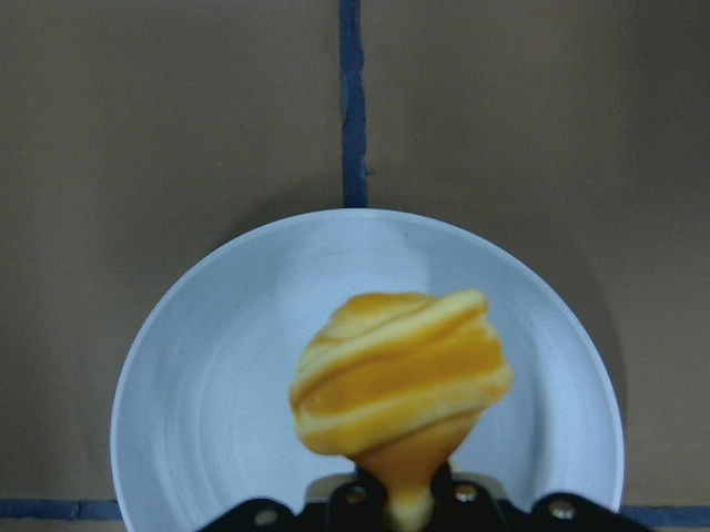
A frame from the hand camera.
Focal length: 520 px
What distance is the loaf at (x=399, y=378) from the camera at?
1) 13 centimeters
2) 25 centimeters
3) 102 centimeters
4) 51 centimeters
1

Using depth, how far is the loaf at (x=399, y=378) from the surface at (x=82, y=457)?
1) 90 centimeters
2) 42 centimeters
3) 9 centimeters
4) 19 centimeters
4

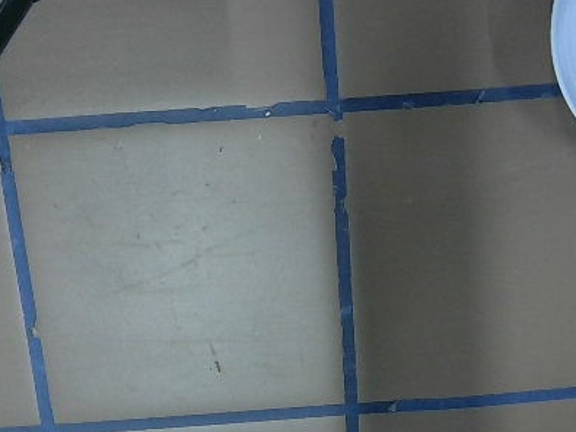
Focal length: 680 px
What distance is the surface at (x=40, y=285) from the camera at?
1) 52 centimeters
2) 390 centimeters
3) 199 centimeters
4) 102 centimeters
1

Using depth, how far is the surface at (x=403, y=279) from the surface at (x=521, y=428)?
1) 16 centimeters
2) 27 centimeters
3) 10 centimeters
1

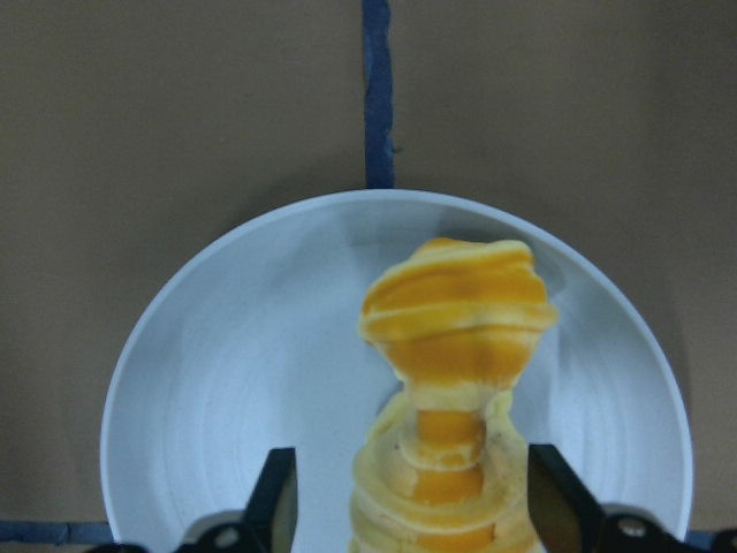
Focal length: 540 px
What distance is the bread at (x=455, y=347) from the camera at?
1) 7 centimeters
2) 31 centimeters
3) 64 centimeters
4) 15 centimeters
4

Using depth, how far is the surface at (x=563, y=317) from the bread at (x=455, y=347)?
1) 6 centimeters
2) 21 centimeters
3) 11 centimeters
4) 37 centimeters
1

